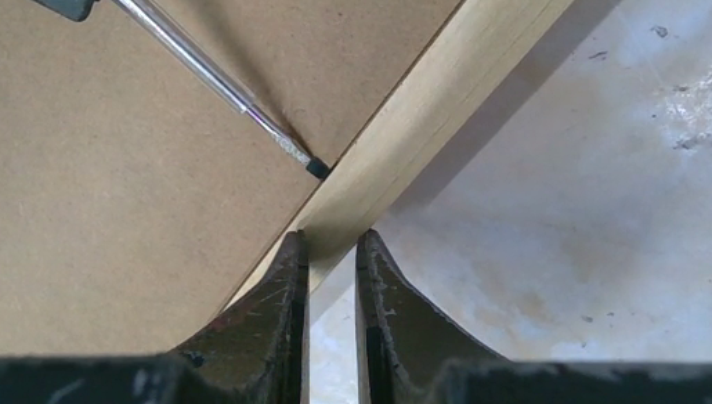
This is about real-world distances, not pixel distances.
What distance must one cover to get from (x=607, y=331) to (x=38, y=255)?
0.588ft

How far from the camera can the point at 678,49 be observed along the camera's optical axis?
0.113 m

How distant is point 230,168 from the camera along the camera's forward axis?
15.7 cm

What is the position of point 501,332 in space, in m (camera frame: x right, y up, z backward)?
(0.038, -0.034, -0.161)

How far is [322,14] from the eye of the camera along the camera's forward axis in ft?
0.419

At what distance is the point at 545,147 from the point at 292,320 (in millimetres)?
73

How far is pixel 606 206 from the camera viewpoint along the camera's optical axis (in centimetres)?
13.4

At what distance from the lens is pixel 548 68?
0.123m

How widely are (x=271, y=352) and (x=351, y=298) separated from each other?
0.311 feet

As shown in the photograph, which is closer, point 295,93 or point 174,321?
point 295,93

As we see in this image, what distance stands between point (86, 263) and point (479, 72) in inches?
5.72

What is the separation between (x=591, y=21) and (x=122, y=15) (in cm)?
10.9

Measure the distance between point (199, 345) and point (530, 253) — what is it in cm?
9.1

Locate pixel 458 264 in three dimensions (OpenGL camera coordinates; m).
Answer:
(0.026, -0.016, -0.155)

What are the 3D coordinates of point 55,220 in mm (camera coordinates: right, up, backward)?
(-96, -6, -192)

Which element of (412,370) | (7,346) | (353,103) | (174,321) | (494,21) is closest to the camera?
(412,370)

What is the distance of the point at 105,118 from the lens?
0.163 metres

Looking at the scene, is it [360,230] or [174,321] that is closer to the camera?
[360,230]

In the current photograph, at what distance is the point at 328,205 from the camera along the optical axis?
14.2 centimetres

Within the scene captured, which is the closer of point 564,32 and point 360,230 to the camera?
point 564,32

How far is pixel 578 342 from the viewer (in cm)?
15.4

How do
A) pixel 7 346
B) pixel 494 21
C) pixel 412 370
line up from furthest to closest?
1. pixel 7 346
2. pixel 494 21
3. pixel 412 370

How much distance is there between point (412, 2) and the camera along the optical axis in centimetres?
12.0
